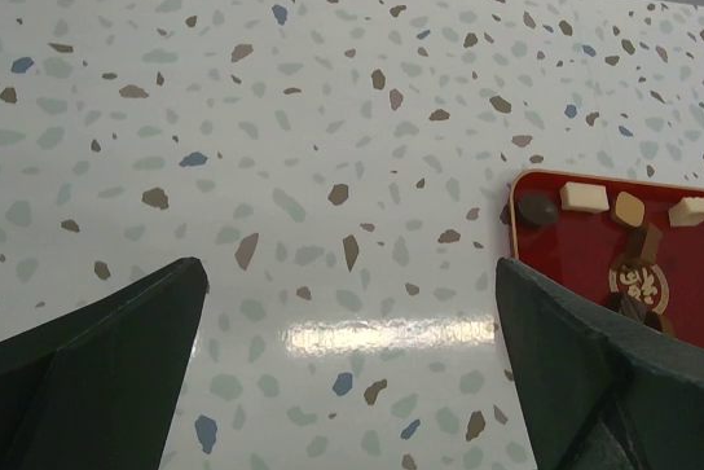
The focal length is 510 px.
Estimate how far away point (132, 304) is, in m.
0.104
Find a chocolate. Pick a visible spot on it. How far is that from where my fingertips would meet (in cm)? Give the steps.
Where the fingertips would meet: pixel (347, 268), depth ≈ 14.8 cm
Chocolate: pixel (536, 210), depth ≈ 39.8 cm
Forward = object depth − fingertip depth = 39.8 − 14.8 = 25.0 cm
Right of the fingertips ≈ 13.5 cm
Down from the fingertips ≈ -0.5 cm
Straight-line distance = √(forward² + right² + down²) = √(25.0² + 13.5² + (-0.5)²) = 28.4 cm
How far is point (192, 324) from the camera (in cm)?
13.7
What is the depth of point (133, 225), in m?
0.343
